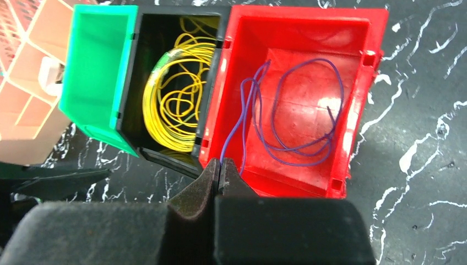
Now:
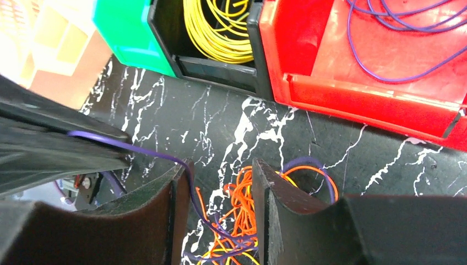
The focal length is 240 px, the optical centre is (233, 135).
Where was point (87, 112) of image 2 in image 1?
[51, 166]
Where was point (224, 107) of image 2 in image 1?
[181, 179]
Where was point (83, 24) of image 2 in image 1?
[46, 97]
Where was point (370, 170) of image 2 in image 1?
hidden
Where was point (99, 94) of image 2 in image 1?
[63, 151]
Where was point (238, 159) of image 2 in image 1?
hidden
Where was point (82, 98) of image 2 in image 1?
[45, 154]
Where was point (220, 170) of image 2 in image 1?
hidden
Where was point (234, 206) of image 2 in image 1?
hidden
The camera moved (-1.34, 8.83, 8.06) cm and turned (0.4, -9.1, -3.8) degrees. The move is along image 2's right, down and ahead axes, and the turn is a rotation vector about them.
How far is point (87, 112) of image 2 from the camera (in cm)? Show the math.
Same point in image 1: (51, 166)
Lens distortion: small
Without the rotation = (51, 166) rotated by (-0.4, 9.1, 3.8) degrees = (103, 155)
Shift in y = 155 − 112 = 43 px
Pixels from centre = 155 − 135 = 20 px
Depth = (focal length × move down − pixels from centre × move ahead) / shift = (240 × 8.83 − 20 × 8.06) / 43 = (2119.2 − 161.2) / 43 = 1958 / 43 = 45.5 cm
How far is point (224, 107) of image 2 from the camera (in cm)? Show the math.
Same point in image 1: (181, 179)
Lens distortion: small
Without the rotation = (181, 179) rotated by (-0.4, 9.1, 3.8) degrees = (217, 178)
Shift in y = 178 − 107 = 71 px
Pixels from centre = 178 − 135 = 43 px
Depth = (focal length × move down − pixels from centre × move ahead) / shift = (240 × 8.83 − 43 × 8.06) / 71 = (2119.2 − 346.58) / 71 = 1772.62 / 71 = 25.0 cm
